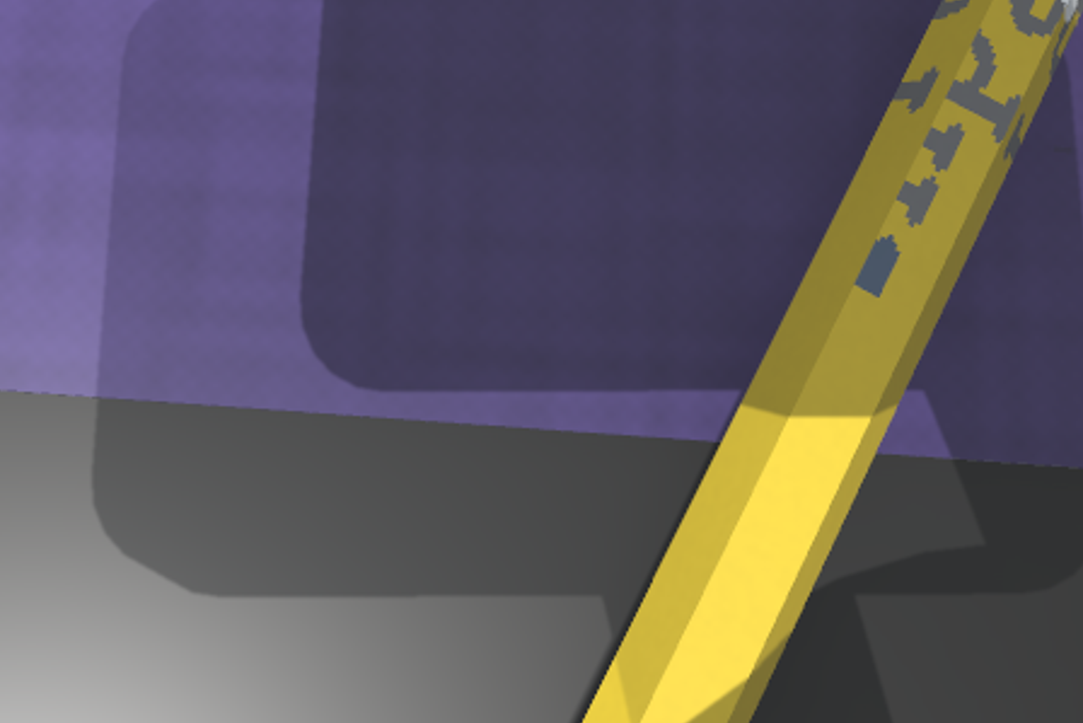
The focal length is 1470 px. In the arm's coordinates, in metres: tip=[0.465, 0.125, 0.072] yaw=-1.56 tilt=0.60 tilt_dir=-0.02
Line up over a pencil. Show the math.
Pencil: pixel (866, 303)
Going straight down, the gripper lands at: (505, 559)
Offset right in the image ≈ 0.022 m
Offset up in the image ≈ 0.015 m
Image right, in the arm's axes = (cos(yaw), sin(yaw)) = (cos(-1.56), sin(-1.56)) = (0.011, -1.000)
Image up, in the arm's axes = (-sin(yaw), cos(yaw)) = (1.000, 0.011)
Move = offset right × image right + offset up × image up = 0.022 × (0.011, -1.000) + 0.015 × (1.000, 0.011) = (0.015, -0.022) m
New position = tip + move = (0.465, 0.125) + (0.015, -0.022) = (0.480, 0.103) m
Length of the move = √(0.015² + (-0.022)²) = 0.027 m
Lined up before moving (within 0.02 m)? 0.027 ≥ 0.02, so no
